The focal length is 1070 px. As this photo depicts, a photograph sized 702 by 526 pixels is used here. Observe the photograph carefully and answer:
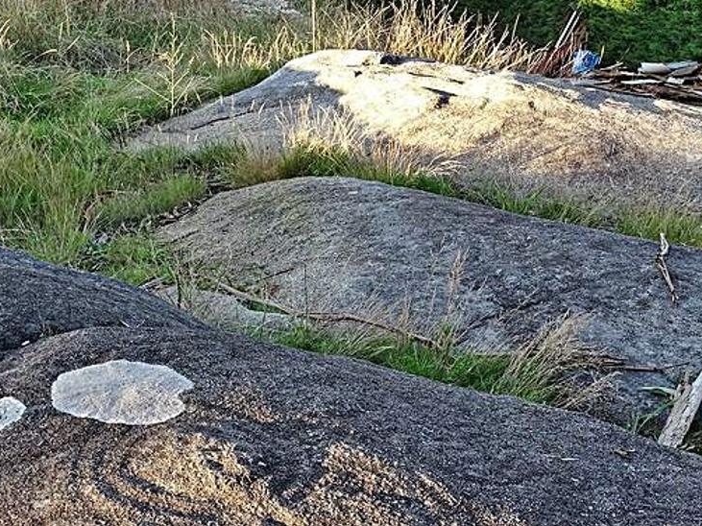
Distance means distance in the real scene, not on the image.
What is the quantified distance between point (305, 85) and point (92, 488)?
18.3 ft

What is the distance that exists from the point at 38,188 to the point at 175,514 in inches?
150

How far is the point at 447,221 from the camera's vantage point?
156 inches

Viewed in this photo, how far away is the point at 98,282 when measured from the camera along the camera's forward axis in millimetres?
2578

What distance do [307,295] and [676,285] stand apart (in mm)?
1211

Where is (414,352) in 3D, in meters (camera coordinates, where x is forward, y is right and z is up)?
(3.02, 0.18, -0.26)

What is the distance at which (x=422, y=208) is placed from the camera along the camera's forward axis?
13.4 ft

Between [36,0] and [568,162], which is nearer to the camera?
[568,162]

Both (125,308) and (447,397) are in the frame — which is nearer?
(447,397)

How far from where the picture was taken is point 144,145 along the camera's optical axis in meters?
6.17

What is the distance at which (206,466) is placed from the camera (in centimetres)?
151

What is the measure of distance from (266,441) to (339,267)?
6.98ft

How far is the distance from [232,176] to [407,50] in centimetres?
367

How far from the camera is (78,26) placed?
8.70m

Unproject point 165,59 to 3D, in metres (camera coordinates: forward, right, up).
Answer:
(8.11, -1.38, 1.52)

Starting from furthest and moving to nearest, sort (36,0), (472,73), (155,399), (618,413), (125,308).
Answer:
(36,0)
(472,73)
(618,413)
(125,308)
(155,399)

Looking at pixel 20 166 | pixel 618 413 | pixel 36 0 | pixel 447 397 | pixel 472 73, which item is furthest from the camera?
pixel 36 0

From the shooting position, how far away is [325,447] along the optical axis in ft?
5.23

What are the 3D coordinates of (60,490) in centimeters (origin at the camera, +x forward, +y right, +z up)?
(147, -39, -31)

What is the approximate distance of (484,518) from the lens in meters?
1.49

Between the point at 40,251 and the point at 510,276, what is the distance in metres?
1.82

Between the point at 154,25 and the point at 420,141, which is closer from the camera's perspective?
the point at 420,141

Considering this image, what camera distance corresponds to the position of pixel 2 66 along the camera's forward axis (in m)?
7.34
